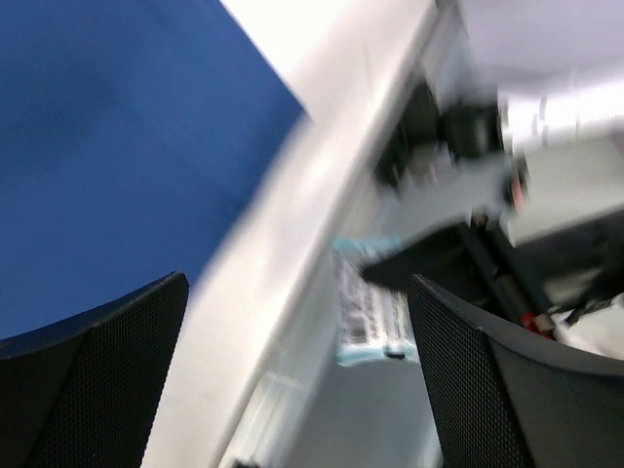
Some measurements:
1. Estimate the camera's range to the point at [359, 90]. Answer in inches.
20.1 inches
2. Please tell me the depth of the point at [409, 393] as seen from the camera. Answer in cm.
70.0 centimetres
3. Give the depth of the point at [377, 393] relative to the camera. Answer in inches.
24.4 inches
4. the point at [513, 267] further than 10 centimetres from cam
yes
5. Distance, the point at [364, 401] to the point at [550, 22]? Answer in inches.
27.8 inches
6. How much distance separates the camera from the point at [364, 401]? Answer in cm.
59.3 centimetres
